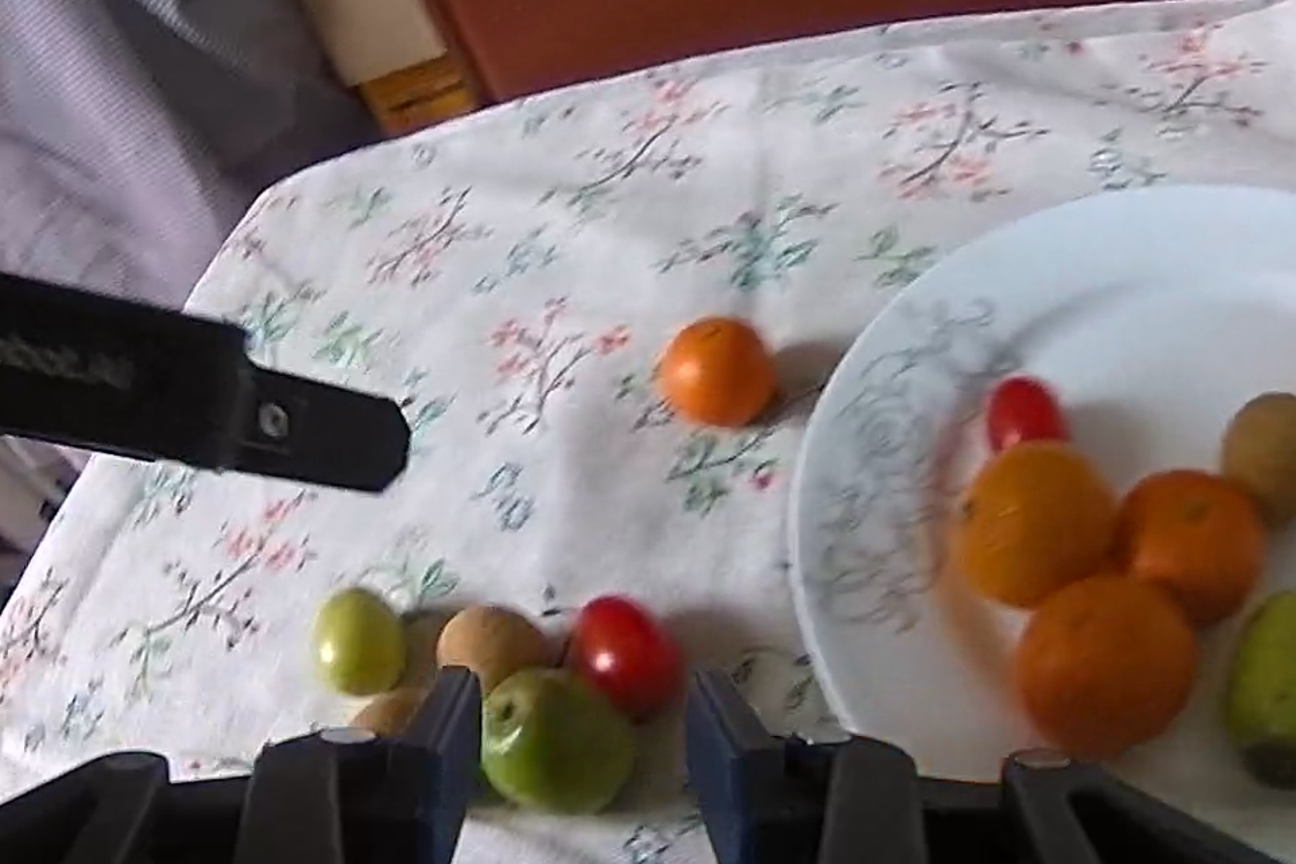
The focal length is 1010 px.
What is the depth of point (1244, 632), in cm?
15.2
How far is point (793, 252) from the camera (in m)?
0.300
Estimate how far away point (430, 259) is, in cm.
37.9
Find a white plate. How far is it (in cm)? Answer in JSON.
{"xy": [1264, 251], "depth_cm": 21.7}
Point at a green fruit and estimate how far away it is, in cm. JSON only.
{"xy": [558, 740], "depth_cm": 18.8}
